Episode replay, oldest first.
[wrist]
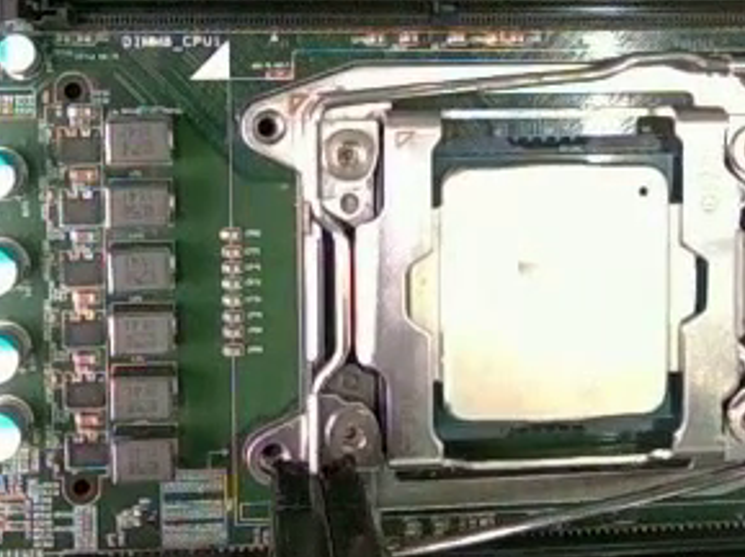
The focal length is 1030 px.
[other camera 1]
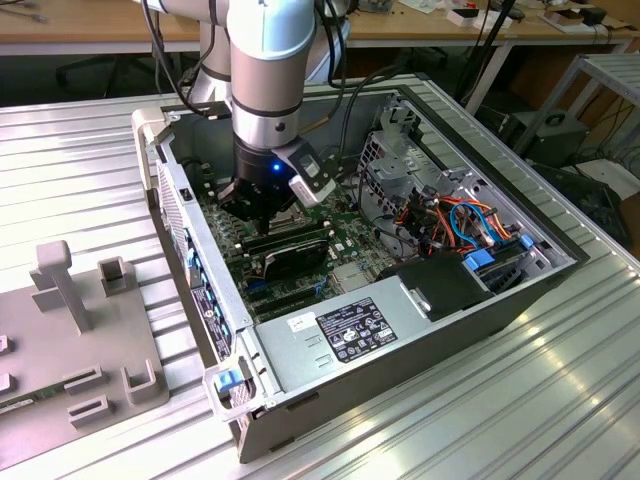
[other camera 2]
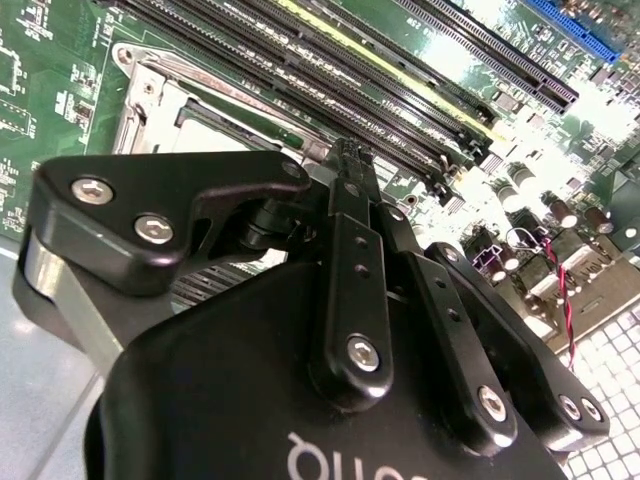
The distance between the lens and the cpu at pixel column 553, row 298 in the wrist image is 17 cm.
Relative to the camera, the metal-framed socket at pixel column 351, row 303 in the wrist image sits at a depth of 17 cm.
